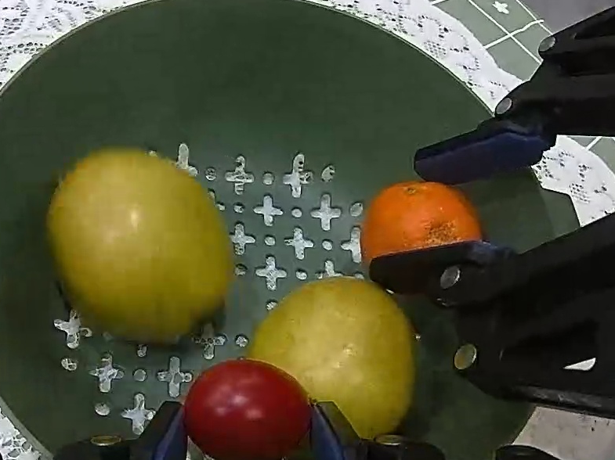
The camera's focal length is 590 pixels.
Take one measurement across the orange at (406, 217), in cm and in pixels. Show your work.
True size ≈ 4.2 cm
Edge pixels: (362, 226), (472, 205)
Size in pixels = sqrt((472 - 362)^2 + (226 - 205)^2) = 112 px
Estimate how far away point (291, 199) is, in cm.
27.1
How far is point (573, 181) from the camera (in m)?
0.321
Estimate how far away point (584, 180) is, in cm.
32.4
